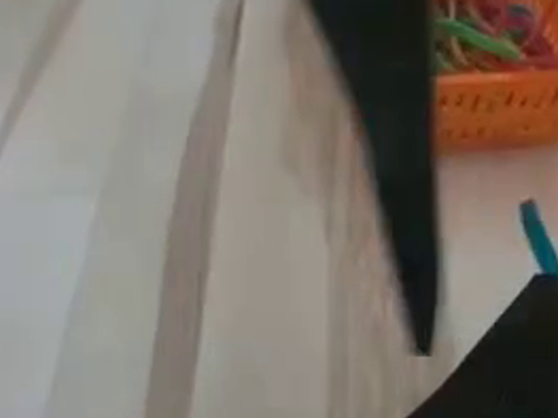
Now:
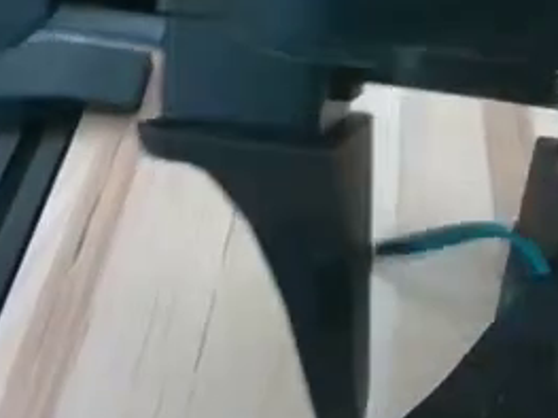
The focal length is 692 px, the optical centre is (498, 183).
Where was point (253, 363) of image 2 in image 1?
out of view
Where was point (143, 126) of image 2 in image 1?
moved
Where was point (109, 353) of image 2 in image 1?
out of view
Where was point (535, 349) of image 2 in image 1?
on the gripper
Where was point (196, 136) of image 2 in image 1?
moved
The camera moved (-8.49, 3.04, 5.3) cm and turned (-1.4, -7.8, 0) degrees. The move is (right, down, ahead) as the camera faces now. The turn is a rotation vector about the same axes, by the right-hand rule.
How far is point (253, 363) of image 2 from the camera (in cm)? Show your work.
Match in image 1: out of view, so can't triangulate
Estimated depth: about 16.9 cm
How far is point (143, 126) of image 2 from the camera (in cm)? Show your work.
Match in image 1: it moved, so can't triangulate
Estimated depth: about 10.1 cm
